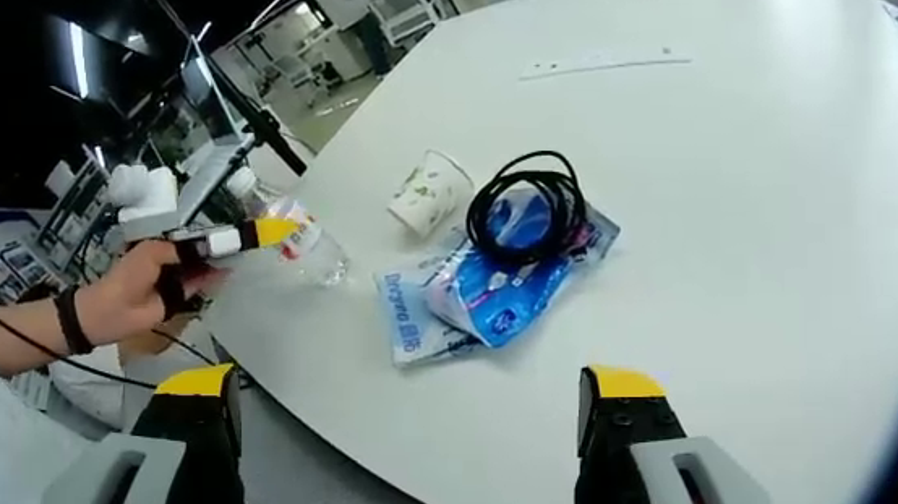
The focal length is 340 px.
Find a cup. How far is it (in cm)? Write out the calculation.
Pixel: (440, 187)
Edge pixels: (406, 224), (457, 163)
Size in the image = sqrt((457 - 406)^2 + (224 - 163)^2) = 80 px
True size: about 8.3 cm
Depth = focal length * true size / size in the image = 340 * 8.3 / 80 = 35.3 cm
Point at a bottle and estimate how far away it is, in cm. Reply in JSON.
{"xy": [316, 253], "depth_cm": 38.2}
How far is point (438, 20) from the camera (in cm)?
266.9
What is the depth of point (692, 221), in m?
0.211
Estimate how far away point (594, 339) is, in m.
0.209
